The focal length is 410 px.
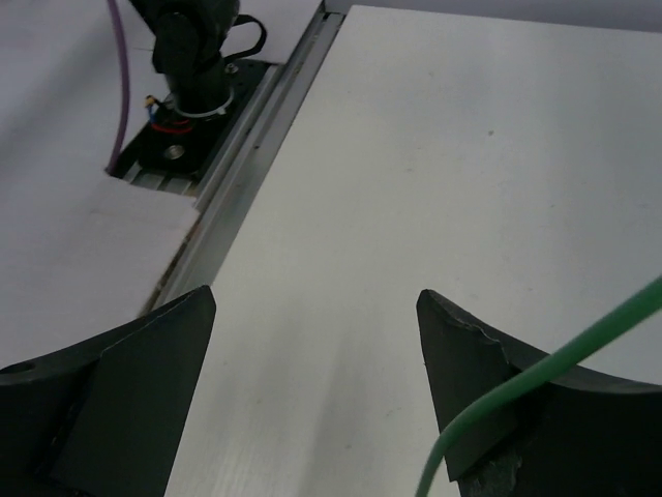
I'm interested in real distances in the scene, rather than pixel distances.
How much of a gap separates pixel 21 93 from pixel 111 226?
28.3 cm

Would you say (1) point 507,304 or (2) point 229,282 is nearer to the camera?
(1) point 507,304

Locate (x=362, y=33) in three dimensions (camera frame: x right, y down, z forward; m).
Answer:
(0.042, -0.299, 0.545)

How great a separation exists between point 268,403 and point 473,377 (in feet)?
0.686

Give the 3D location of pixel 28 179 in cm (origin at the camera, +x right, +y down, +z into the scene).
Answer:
(-30.7, -7.6, 40.6)

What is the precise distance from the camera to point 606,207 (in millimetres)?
358

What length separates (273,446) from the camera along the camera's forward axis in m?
0.256

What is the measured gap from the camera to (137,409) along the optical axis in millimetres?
90

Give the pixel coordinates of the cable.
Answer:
(538, 378)

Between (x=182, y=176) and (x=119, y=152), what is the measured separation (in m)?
0.086

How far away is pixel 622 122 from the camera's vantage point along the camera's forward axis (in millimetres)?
424

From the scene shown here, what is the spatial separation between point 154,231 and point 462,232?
0.271 m

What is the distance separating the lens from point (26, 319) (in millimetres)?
313

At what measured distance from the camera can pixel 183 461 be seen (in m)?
0.253

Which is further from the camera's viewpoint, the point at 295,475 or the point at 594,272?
the point at 594,272

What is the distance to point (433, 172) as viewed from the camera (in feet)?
1.281

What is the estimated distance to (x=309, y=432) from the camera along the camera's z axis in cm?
26.1

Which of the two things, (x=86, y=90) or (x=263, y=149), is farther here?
(x=86, y=90)
